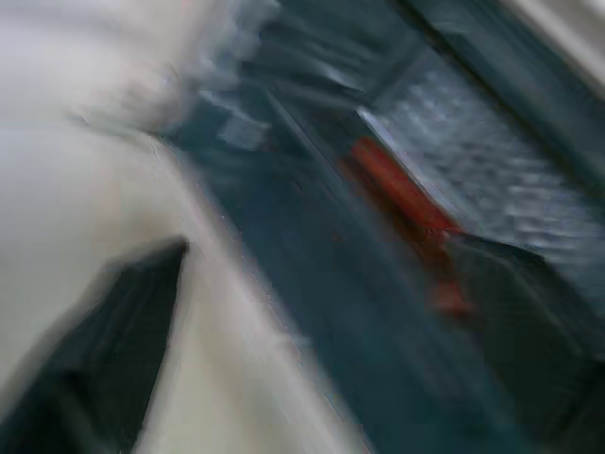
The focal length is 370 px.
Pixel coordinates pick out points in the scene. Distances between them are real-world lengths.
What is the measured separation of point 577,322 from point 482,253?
0.083ft

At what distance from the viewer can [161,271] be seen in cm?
8.0

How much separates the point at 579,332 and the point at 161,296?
0.075m

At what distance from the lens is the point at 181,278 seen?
9.0 cm

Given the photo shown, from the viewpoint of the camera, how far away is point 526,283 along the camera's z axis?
68 millimetres

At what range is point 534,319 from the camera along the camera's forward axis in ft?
0.214

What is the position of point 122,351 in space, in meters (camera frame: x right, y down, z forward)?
(-0.030, 0.021, 0.063)

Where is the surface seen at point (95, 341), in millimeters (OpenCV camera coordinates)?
(-32, 18, 59)

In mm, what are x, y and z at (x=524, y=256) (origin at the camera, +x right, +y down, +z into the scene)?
(45, 6, 74)

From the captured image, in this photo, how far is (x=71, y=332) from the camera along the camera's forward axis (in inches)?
2.40

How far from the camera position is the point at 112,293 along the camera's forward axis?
6.8 cm

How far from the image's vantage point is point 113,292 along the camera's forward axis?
6.8 centimetres

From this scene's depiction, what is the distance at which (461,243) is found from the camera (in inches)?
3.71

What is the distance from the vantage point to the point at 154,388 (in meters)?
0.072
